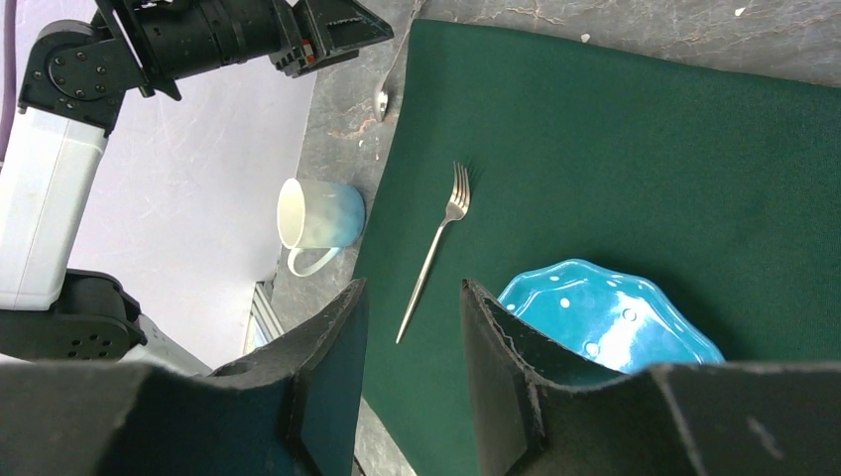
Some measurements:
When you look at this photo, can you tell me which of the two, the mug or the silver fork at pixel (459,198), is positioned farther away from the camera that took it?
Answer:
the mug
What's the camera depth reading for the silver spoon?
Answer:
530 mm
The mug: how wide?
Answer:
110 mm
